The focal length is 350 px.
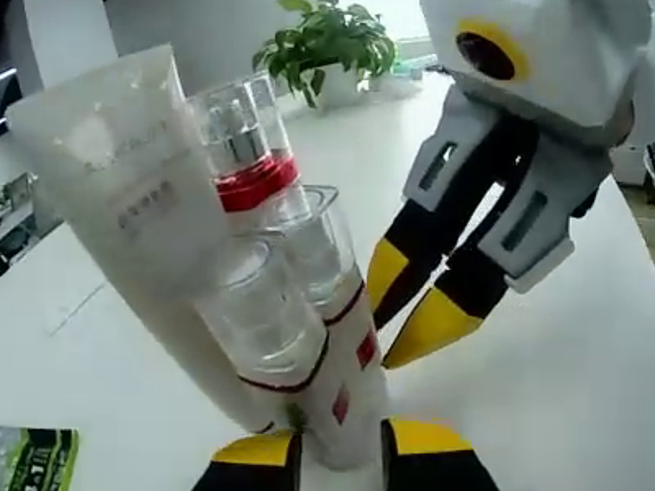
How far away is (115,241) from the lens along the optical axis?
0.269ft

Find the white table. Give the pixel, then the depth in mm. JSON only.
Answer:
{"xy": [573, 396], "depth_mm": 135}

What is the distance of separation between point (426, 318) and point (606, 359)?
4.97 inches

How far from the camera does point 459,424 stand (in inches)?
5.81

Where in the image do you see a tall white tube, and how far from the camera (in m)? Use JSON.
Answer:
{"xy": [141, 225], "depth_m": 0.088}

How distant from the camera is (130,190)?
0.279ft

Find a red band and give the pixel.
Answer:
(259, 184)

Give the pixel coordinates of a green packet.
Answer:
(25, 470)

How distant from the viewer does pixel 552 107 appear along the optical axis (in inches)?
3.56

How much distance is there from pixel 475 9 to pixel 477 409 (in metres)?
0.17

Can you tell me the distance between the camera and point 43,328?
323mm

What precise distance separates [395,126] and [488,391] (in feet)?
1.77

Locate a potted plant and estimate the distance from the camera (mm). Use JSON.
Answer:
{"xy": [328, 43], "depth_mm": 771}

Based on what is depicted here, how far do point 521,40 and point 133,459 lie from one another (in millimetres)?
277

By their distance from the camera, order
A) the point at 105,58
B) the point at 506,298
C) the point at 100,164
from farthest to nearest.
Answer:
the point at 105,58 → the point at 506,298 → the point at 100,164

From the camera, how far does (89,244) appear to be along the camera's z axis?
0.08 metres

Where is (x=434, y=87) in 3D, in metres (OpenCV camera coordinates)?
(0.313, -0.471, 0.916)

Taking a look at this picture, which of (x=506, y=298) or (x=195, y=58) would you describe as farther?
(x=195, y=58)

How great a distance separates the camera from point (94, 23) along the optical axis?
186.1 centimetres

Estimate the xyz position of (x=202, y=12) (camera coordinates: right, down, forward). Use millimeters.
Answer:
(-1056, -1975, 2295)

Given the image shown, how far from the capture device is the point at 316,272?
11.2cm

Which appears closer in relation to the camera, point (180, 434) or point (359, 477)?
point (359, 477)
